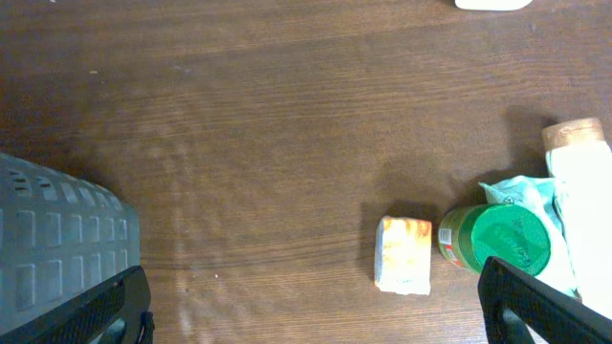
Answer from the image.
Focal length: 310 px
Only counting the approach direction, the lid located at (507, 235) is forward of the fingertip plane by 5.6 inches.
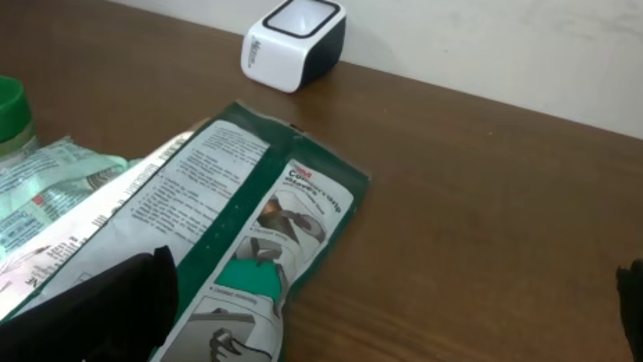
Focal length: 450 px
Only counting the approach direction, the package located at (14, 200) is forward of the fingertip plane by 6.0 inches.
